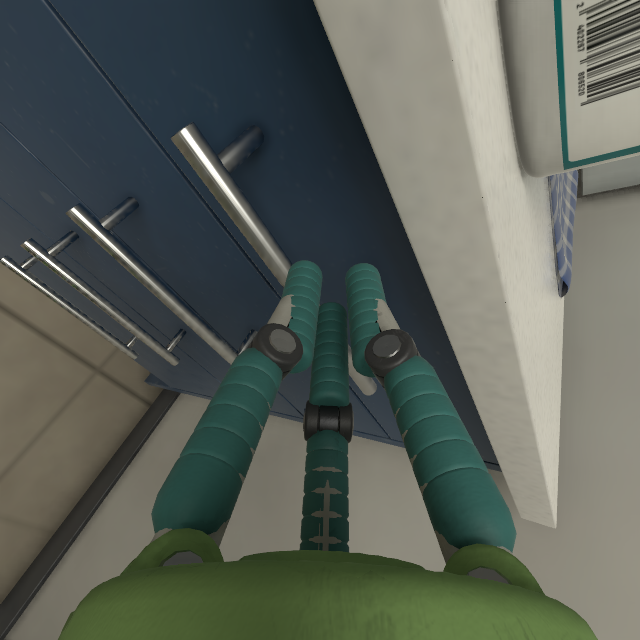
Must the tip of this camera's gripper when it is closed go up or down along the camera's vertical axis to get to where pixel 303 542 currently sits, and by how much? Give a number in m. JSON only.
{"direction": "down", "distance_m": 0.067}

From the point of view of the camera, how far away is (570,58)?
0.387 feet

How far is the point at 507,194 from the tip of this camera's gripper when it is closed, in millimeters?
84

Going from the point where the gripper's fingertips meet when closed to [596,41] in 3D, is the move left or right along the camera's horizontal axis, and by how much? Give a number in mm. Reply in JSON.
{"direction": "right", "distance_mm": 89}

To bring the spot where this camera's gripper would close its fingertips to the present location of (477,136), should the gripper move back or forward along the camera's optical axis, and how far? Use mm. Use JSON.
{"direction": "back", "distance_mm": 33}

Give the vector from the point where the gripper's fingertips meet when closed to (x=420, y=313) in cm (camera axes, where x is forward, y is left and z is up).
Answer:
(9.1, -6.2, -0.1)

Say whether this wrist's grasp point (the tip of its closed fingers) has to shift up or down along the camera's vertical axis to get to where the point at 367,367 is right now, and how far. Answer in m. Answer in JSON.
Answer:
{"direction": "down", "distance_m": 0.020}

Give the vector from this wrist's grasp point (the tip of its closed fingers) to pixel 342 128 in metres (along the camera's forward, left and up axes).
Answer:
(0.018, -0.005, 0.080)

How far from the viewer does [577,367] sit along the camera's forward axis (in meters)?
0.45

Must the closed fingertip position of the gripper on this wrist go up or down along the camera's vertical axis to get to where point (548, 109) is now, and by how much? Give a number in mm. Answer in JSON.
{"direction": "up", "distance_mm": 78}

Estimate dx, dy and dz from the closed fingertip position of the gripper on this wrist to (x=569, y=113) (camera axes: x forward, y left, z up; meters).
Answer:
(0.000, -0.093, 0.075)

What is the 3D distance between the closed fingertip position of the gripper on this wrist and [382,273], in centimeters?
8.7

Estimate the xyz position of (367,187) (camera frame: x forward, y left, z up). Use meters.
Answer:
(0.165, -0.024, 0.066)

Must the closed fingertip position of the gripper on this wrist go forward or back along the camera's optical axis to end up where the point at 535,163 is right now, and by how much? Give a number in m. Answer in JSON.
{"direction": "forward", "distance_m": 0.022}

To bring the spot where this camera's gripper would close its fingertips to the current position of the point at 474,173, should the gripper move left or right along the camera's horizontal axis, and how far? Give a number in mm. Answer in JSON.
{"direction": "right", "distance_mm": 42}

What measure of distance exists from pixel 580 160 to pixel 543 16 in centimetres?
6.0

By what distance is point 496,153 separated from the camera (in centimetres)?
11.8

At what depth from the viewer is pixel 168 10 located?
0.14 meters

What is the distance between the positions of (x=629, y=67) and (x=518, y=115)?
1.33 inches
